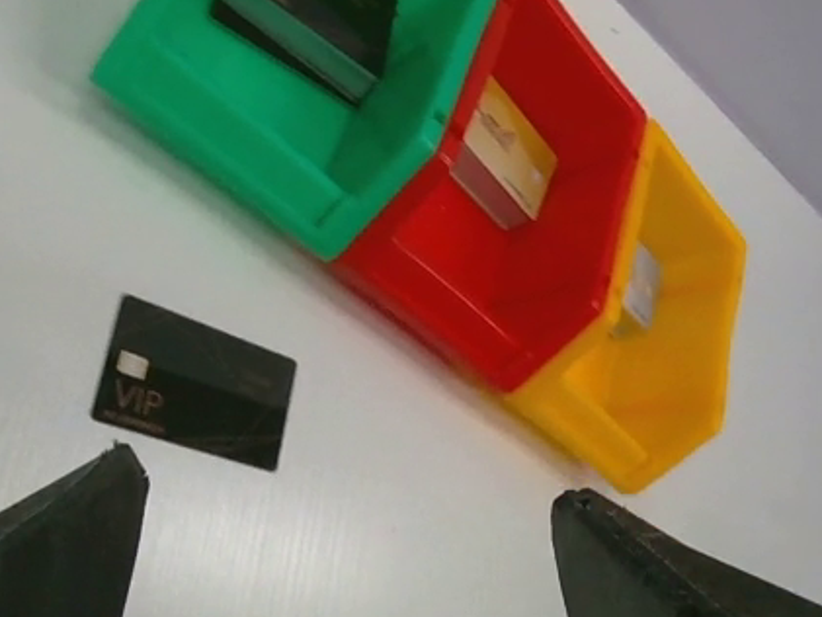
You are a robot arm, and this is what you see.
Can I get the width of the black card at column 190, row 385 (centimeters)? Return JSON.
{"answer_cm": 5}

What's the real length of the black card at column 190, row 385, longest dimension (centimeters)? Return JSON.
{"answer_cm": 8}

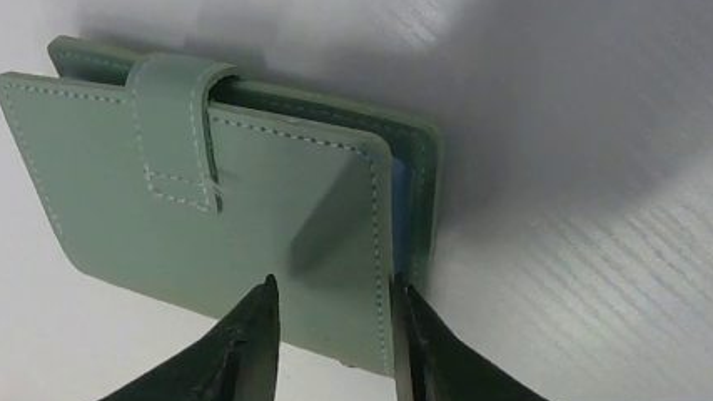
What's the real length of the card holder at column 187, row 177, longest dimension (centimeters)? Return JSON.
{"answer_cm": 11}

